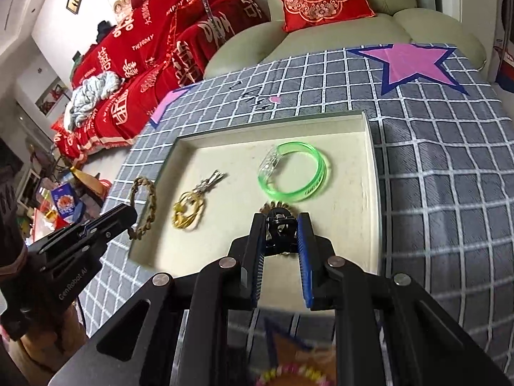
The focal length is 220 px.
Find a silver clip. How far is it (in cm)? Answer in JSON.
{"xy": [205, 185], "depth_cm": 27.7}
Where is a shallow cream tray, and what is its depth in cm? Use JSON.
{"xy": [343, 211], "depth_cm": 21.0}
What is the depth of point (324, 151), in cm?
26.0
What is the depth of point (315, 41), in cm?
69.2
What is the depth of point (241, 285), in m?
0.067
